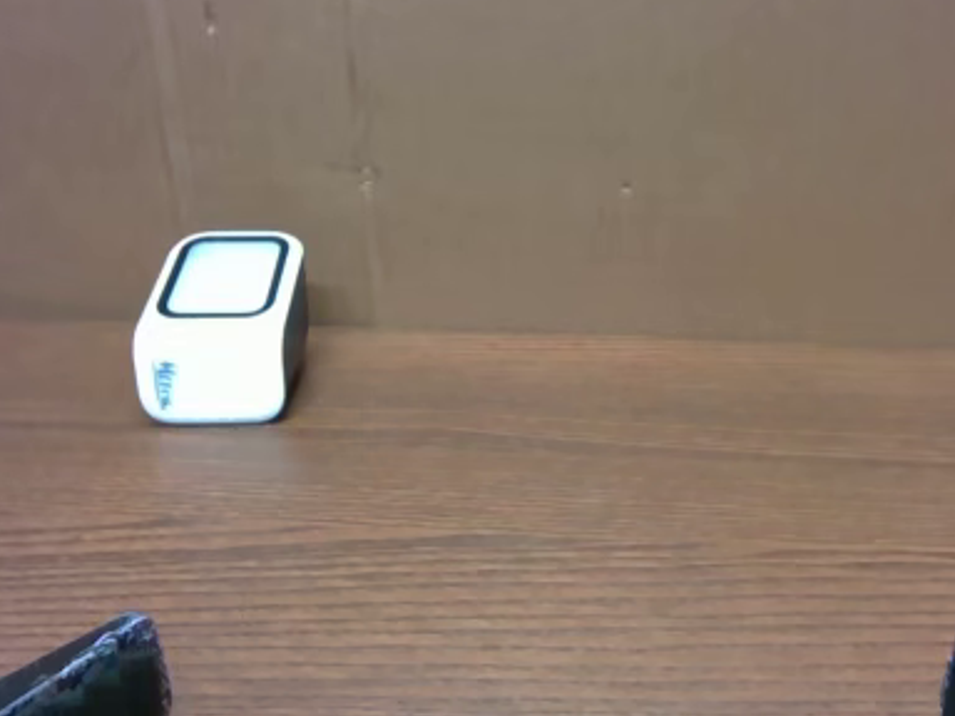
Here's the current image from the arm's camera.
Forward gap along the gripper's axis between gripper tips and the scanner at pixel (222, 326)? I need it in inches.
approx. 15.0 inches

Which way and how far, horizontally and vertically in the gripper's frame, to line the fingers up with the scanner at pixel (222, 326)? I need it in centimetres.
left 20.1 centimetres, down 11.1 centimetres

